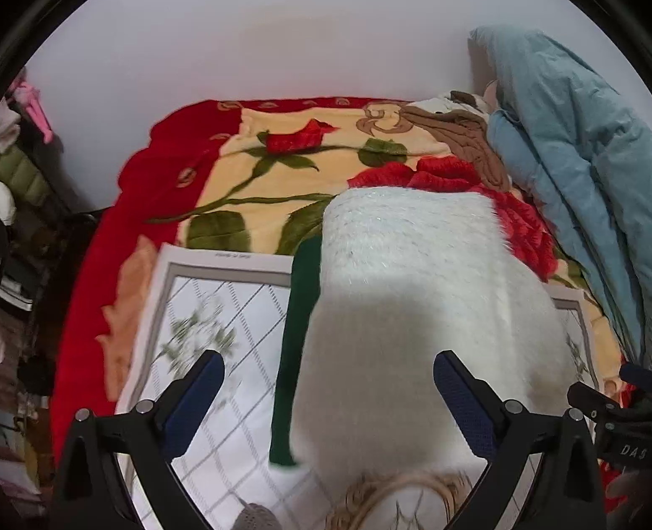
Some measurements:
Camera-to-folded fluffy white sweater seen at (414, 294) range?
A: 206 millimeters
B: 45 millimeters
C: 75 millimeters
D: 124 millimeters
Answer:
A
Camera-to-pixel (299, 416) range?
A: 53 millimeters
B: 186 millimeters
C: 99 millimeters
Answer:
B
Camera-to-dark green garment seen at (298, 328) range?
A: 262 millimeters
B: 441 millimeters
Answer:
A
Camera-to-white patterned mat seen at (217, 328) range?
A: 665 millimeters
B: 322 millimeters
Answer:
B
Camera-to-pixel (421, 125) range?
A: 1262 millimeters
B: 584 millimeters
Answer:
B
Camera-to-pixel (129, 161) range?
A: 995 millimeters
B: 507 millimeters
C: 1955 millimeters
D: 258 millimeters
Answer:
B
